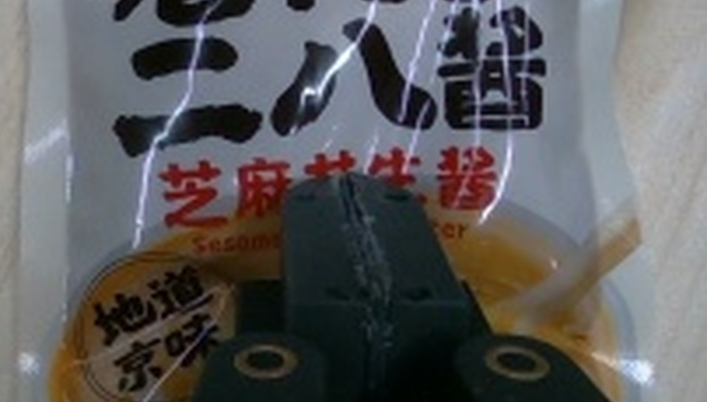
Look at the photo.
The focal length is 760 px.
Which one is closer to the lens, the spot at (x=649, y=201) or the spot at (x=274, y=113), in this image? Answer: The spot at (x=274, y=113).
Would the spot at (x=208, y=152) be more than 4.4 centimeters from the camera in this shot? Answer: Yes.
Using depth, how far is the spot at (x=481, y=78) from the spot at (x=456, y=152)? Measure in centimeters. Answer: 1.1 centimeters.
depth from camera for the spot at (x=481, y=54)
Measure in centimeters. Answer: 10.0 centimeters.
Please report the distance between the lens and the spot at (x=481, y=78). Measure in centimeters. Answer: 10.0 centimeters.
